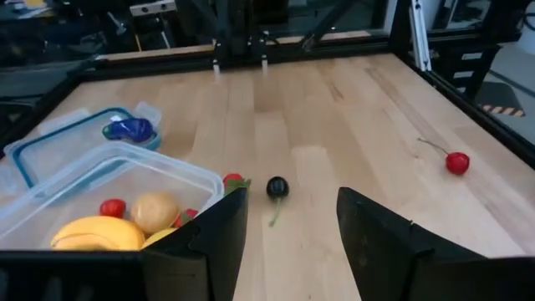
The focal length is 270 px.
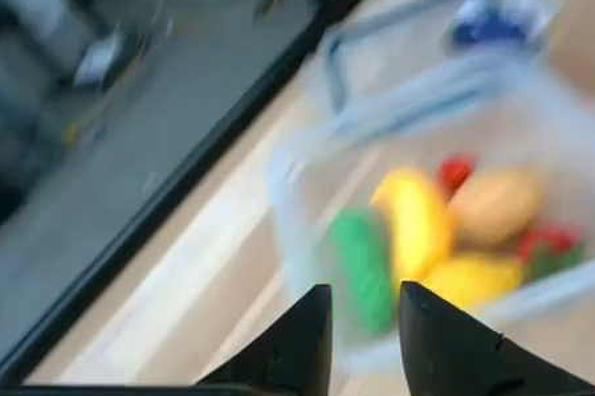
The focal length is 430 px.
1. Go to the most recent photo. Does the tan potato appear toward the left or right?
right
